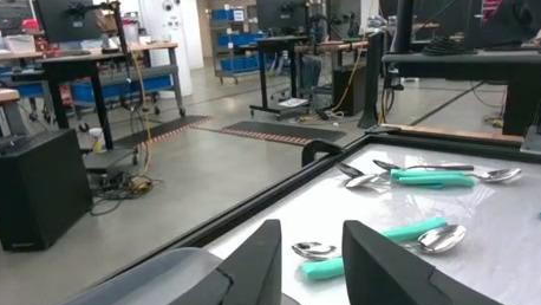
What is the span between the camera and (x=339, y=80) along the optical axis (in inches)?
190.93

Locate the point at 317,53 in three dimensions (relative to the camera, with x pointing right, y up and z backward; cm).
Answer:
(61.2, 128.0, -502.5)

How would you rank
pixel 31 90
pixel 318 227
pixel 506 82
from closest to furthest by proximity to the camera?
pixel 318 227 → pixel 506 82 → pixel 31 90

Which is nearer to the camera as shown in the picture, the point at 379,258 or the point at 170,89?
the point at 379,258

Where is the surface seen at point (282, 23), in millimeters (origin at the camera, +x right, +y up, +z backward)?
(152, 1540, -4625)

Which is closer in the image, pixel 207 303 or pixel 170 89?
pixel 207 303

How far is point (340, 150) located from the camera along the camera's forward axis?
28.28 inches

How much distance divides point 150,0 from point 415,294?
20.815 ft

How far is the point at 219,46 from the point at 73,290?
17.289 feet

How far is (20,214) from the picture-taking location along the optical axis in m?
2.11

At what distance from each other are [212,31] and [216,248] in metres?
6.41

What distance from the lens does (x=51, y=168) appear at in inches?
90.22

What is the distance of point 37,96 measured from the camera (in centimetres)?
331.0

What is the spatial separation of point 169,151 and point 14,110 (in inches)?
62.17

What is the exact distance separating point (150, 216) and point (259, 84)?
439.1 centimetres

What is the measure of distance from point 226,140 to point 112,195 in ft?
4.88

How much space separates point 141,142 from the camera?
3.92 metres

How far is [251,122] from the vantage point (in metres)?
4.78

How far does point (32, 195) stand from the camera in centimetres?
210.3

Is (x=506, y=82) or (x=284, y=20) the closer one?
(x=506, y=82)

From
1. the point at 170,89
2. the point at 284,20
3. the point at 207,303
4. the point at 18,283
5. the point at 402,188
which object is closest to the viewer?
the point at 207,303

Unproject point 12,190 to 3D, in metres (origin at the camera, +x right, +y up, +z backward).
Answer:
(-1.389, -0.208, -2.065)

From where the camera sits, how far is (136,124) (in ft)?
14.71
